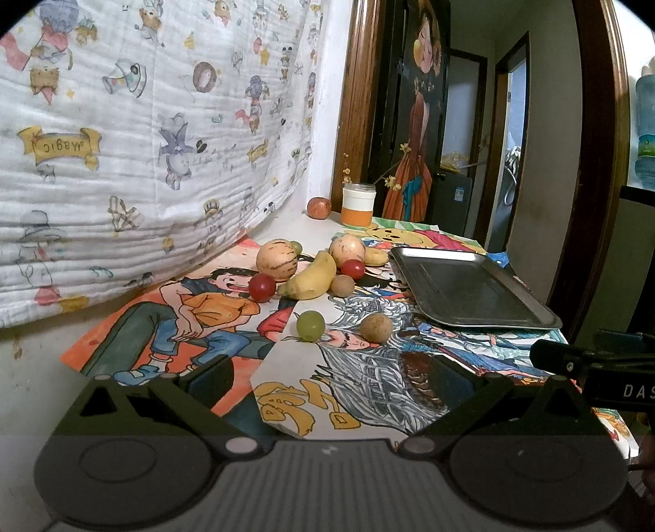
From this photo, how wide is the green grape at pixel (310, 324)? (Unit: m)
Roughly 0.025 m
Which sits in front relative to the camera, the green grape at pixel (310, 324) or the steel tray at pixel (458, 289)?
The green grape
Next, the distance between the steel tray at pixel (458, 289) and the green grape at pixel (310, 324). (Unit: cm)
Roughly 27.1 cm
